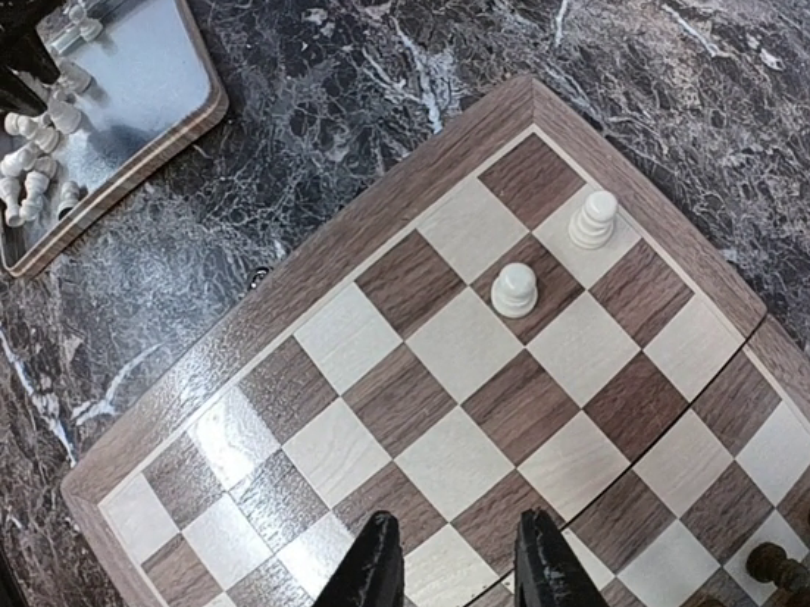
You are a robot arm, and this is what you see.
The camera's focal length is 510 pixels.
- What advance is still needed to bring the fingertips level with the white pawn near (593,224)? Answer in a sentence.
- Along the tool axis, the white pawn near (593,224) sits beyond the tool tip by 9.4 centimeters.
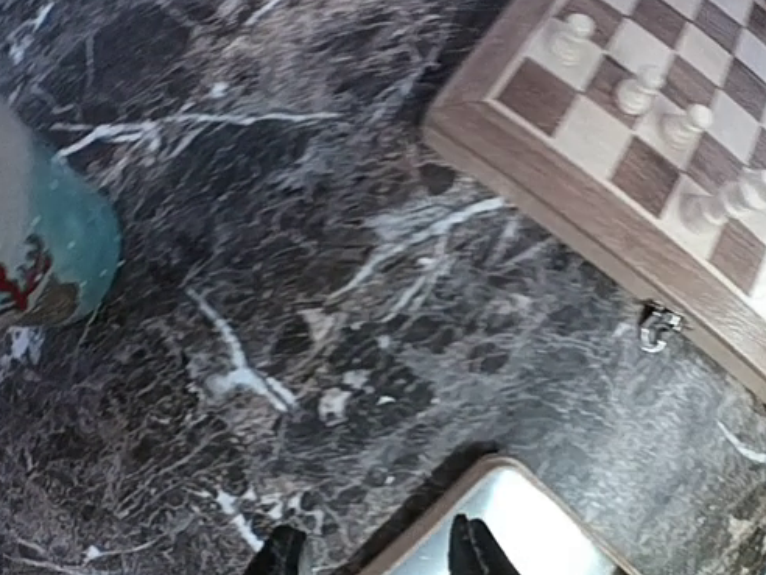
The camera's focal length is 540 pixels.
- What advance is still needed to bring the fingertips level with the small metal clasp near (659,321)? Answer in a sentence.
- Along the tool axis, the small metal clasp near (659,321) sits beyond the tool tip by 13.6 centimeters.
